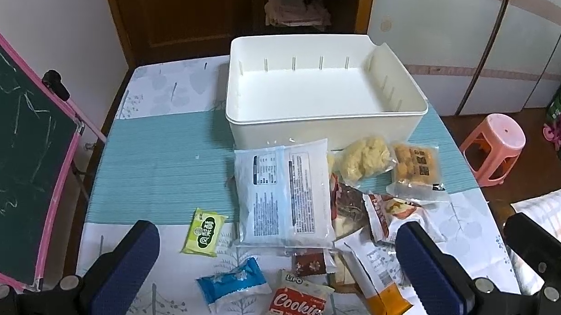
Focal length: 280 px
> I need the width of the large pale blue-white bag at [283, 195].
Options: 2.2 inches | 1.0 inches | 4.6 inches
4.6 inches
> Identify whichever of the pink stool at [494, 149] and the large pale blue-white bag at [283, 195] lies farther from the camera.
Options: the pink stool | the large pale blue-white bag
the pink stool
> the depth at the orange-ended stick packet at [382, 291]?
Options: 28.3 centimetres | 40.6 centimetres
28.3 centimetres
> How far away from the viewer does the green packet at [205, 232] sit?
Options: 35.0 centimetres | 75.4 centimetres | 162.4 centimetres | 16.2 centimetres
35.0 centimetres
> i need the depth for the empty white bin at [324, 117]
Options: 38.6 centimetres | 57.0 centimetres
38.6 centimetres
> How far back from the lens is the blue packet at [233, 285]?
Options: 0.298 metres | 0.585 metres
0.298 metres
